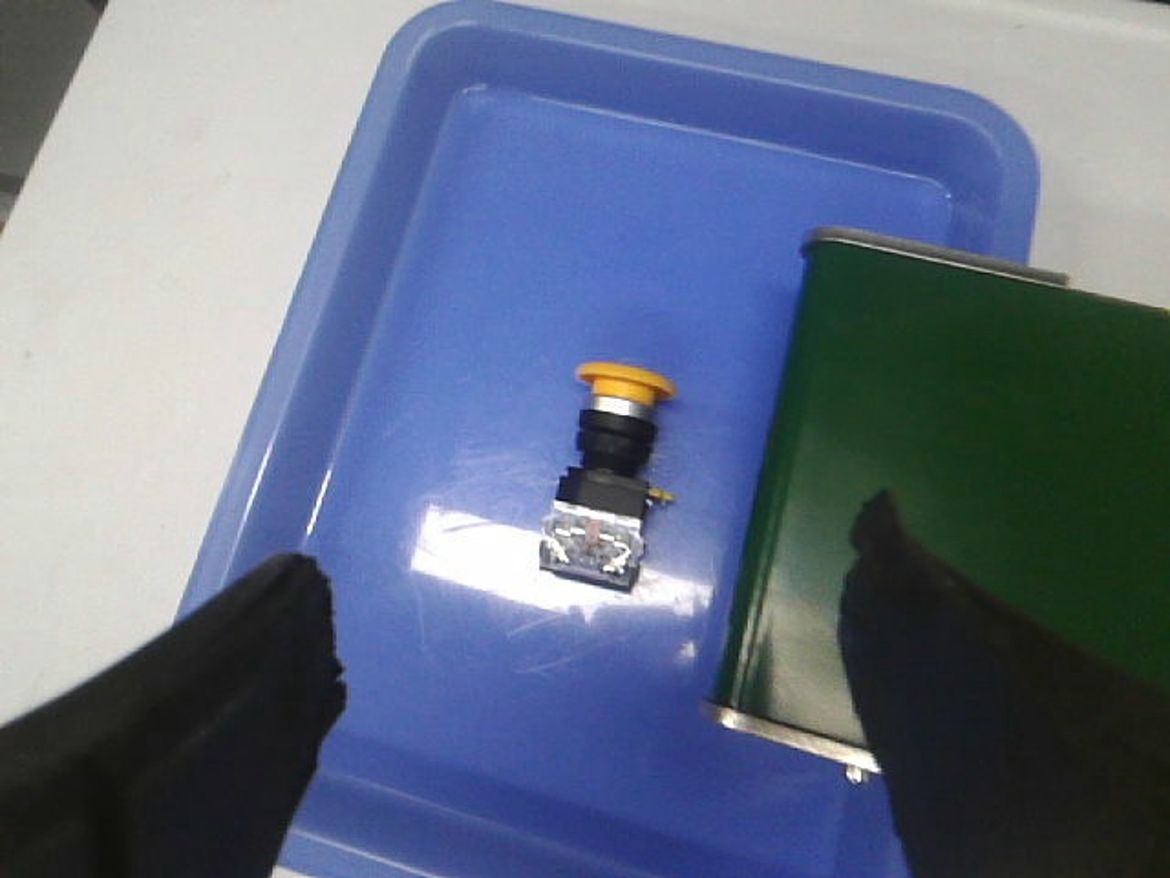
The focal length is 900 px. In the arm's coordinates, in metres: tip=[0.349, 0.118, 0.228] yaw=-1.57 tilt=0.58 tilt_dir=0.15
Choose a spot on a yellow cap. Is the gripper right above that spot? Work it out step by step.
Yellow cap: pixel (611, 379)
Going straight down, the gripper lands at: (620, 622)
Offset right in the picture ≈ -0.004 m
Offset up in the picture ≈ 0.084 m
Picture right, in the arm's axes = (cos(yaw), sin(yaw)) = (cos(-1.57), sin(-1.57)) = (0.001, -1.000)
Picture up, in the arm's axes = (-sin(yaw), cos(yaw)) = (1.000, 0.001)
Move = offset right × picture right + offset up × picture up = -0.004 × (0.001, -1.000) + 0.084 × (1.000, 0.001) = (0.084, 0.004) m
Target = tip + move = (0.349, 0.118) + (0.084, 0.004) = (0.433, 0.122) m
Distance to move = √(0.084² + 0.004²) = 0.084 m
Lined up (within 0.02 m)? 0.084 ≥ 0.02, so no
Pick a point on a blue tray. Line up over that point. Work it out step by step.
Blue tray: pixel (567, 191)
Going straight down, the gripper lands at: (620, 622)
Offset right in the picture ≈ -0.026 m
Offset up in the picture ≈ 0.173 m
Picture right, in the arm's axes = (cos(yaw), sin(yaw)) = (cos(-1.57), sin(-1.57)) = (0.001, -1.000)
Picture up, in the arm's axes = (-sin(yaw), cos(yaw)) = (1.000, 0.001)
Move = offset right × picture right + offset up × picture up = -0.026 × (0.001, -1.000) + 0.173 × (1.000, 0.001) = (0.173, 0.026) m
Target = tip + move = (0.349, 0.118) + (0.173, 0.026) = (0.522, 0.144) m
Distance to move = √(0.173² + 0.026²) = 0.175 m
Lined up before the move (within 0.02 m)? 0.175 ≥ 0.02, so no
